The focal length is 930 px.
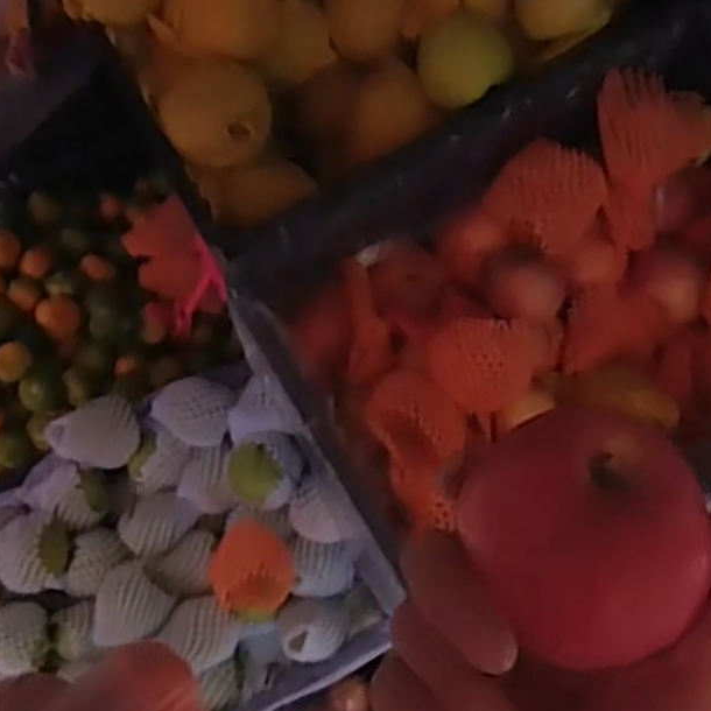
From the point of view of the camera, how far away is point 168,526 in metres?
1.037

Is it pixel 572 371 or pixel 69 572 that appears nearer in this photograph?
pixel 572 371

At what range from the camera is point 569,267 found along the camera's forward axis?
81.7 cm

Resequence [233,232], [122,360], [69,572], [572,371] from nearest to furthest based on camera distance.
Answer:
[233,232] → [572,371] → [69,572] → [122,360]

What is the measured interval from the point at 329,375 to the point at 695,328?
0.326 meters

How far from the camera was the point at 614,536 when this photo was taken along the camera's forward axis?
249 mm

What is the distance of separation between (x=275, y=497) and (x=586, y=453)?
757 millimetres

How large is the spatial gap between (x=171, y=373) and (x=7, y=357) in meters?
0.192

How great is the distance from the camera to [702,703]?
263 millimetres

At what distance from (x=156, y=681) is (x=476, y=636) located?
433 millimetres

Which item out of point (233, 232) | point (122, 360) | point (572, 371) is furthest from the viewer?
point (122, 360)

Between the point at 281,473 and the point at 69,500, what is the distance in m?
0.238

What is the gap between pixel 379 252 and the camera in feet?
2.799

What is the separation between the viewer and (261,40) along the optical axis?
0.780 metres

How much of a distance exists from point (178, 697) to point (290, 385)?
0.780 ft

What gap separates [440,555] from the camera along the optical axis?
0.274 meters

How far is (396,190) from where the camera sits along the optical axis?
0.752m

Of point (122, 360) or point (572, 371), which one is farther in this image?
point (122, 360)

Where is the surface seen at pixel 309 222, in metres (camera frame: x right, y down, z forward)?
(-0.038, -0.110, 0.756)

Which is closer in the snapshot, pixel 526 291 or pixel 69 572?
pixel 526 291

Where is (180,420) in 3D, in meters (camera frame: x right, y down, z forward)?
(-0.195, 0.071, 1.026)

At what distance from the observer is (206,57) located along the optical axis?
77.3 cm

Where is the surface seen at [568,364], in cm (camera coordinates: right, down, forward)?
(19.2, 0.7, 83.9)
